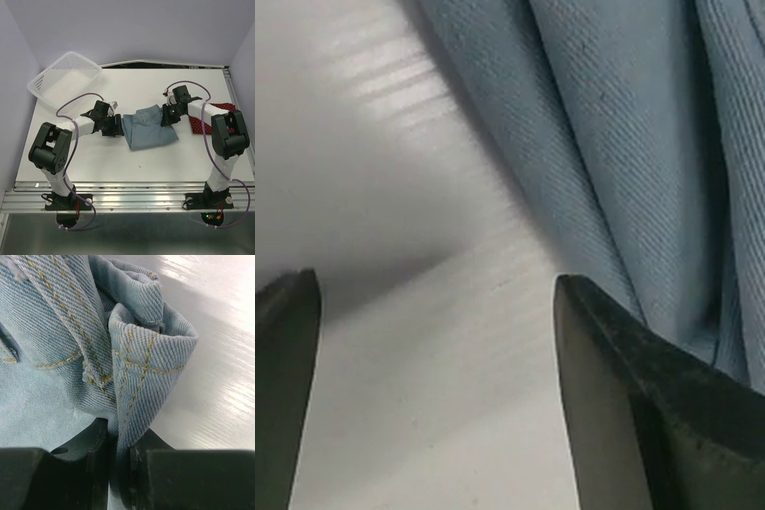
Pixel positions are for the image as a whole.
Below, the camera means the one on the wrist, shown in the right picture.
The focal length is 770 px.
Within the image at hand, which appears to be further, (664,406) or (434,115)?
(434,115)

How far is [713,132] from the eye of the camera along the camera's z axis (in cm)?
16.9

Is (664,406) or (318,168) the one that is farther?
(318,168)

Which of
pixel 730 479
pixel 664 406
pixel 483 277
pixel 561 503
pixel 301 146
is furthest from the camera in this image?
pixel 561 503

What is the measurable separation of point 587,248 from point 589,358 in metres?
0.056

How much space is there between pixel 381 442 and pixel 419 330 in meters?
0.029

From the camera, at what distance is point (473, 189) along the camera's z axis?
0.501 ft

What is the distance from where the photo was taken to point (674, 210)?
167 mm

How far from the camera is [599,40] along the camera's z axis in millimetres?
138

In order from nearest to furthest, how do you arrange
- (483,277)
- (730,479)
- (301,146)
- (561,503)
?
1. (730,479)
2. (301,146)
3. (483,277)
4. (561,503)

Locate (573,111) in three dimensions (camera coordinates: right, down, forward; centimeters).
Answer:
(1.2, -2.8, 14.7)

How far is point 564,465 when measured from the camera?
0.206 metres

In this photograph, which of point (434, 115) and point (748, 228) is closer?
point (434, 115)

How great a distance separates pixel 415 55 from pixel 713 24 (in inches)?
2.38

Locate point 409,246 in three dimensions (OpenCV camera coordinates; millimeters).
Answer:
(-20, -2, 150)

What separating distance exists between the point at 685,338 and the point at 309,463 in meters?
0.093

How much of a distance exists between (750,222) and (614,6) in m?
0.060

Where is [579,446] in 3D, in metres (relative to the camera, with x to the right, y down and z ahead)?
(0.011, 0.031, 0.127)

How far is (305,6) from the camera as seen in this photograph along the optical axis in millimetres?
120

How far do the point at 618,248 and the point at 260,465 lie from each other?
9.0 centimetres

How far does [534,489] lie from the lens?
204mm

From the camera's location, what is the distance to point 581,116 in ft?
0.483

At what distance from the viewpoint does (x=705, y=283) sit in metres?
0.185
